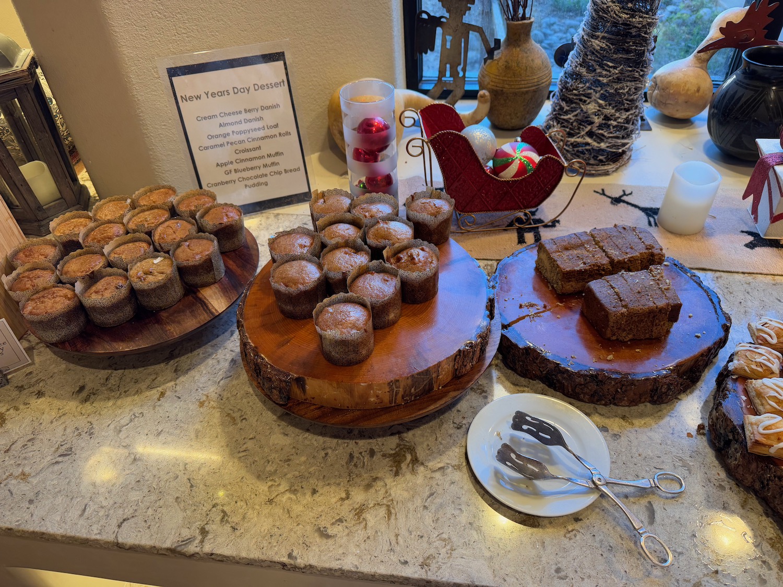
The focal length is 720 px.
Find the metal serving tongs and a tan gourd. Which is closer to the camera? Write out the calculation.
Metal serving tongs: at (595, 481), depth ≈ 87.5 cm
Tan gourd: at (399, 106), depth ≈ 141.4 cm
Compare the depths: 87.5 < 141.4
Answer: metal serving tongs
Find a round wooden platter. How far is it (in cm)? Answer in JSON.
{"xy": [392, 361], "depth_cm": 90.5}
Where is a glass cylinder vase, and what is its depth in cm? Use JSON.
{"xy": [369, 136], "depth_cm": 121.5}
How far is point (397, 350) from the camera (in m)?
0.919
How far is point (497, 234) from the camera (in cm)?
128.8
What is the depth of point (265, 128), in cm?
127.6
